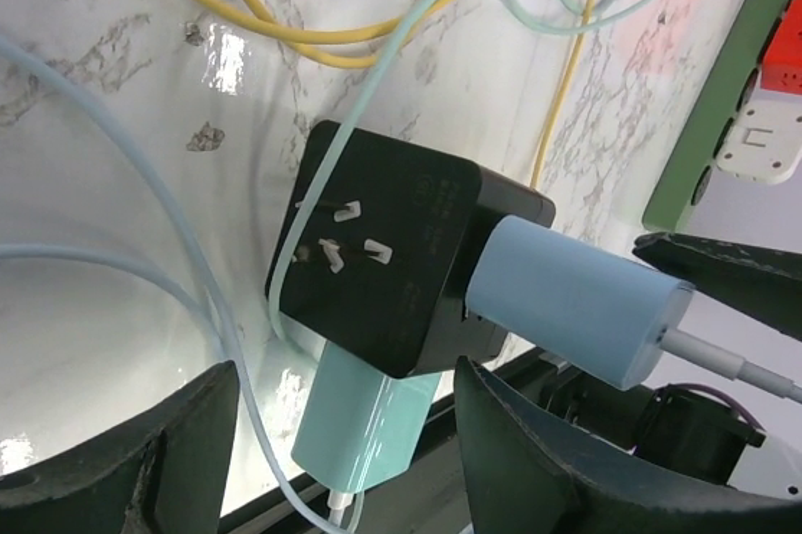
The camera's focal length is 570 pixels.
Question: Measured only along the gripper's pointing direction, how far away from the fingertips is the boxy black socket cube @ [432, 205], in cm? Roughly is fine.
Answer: 3 cm

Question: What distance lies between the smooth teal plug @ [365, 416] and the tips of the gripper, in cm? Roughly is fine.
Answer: 2 cm

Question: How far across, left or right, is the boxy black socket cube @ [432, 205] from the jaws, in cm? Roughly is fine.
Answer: 2 cm right

